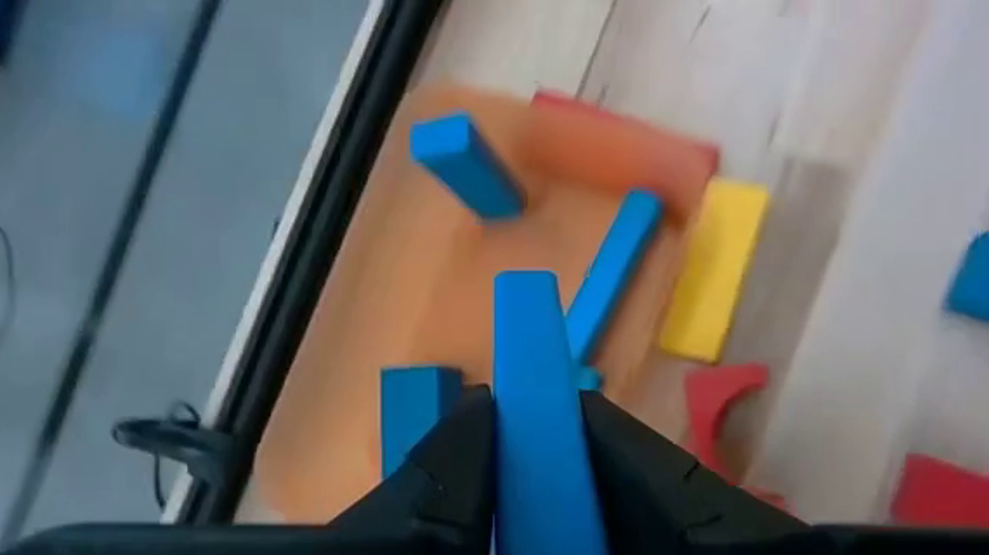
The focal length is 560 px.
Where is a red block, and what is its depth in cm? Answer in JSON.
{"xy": [948, 496], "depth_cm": 19.5}
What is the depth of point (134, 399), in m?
1.506
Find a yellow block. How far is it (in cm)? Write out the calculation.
Pixel: (734, 200)
Opposite edges: (686, 356), (741, 182)
Apparent size = √((741 - 686)² + (356 - 182)²) = 182 px
Actual size ≈ 7.5 cm
Depth = focal length × actual size / apparent size = 560 × 7.5 / 182 = 23.1 cm
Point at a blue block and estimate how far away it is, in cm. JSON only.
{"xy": [450, 148], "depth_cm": 21.0}
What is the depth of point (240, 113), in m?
1.536
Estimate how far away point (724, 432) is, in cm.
23.3
